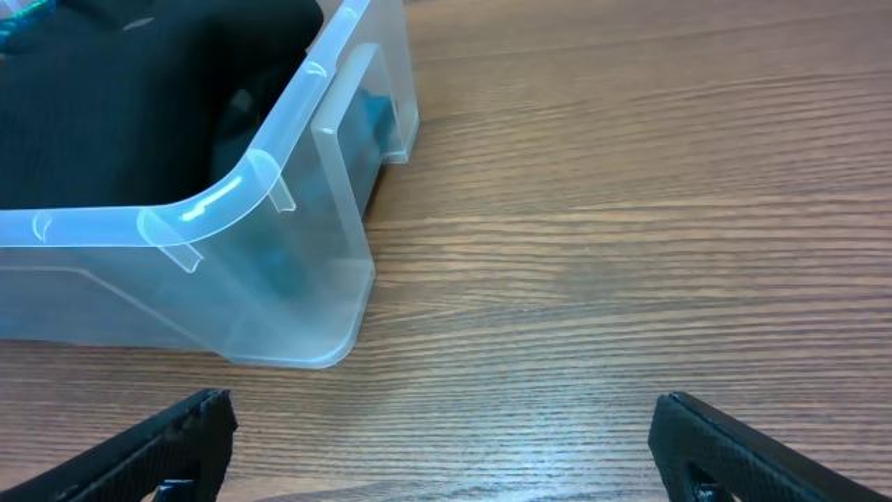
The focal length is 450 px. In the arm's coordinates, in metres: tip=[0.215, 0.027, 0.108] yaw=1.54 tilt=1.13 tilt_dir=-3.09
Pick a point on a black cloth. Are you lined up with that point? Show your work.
Black cloth: pixel (126, 96)
Where the gripper would land if lowered vertically: below the picture
Error right in the picture ≈ -0.157 m
Error up in the picture ≈ 0.160 m
Picture right, in the arm's axes = (cos(yaw), sin(yaw)) = (cos(1.54), sin(1.54)) = (0.031, 1.000)
Picture up, in the arm's axes = (-sin(yaw), cos(yaw)) = (-1.000, 0.031)
Move = error right × picture right + error up × picture up = -0.157 × (0.031, 1.000) + 0.160 × (-1.000, 0.031) = (-0.165, -0.152) m
New position = tip + move = (0.215, 0.027) + (-0.165, -0.152) = (0.050, -0.125) m
Length of the move = √((-0.165)² + (-0.152)²) = 0.224 m
Lined up (within 0.02 m)? 0.224 ≥ 0.02, so no
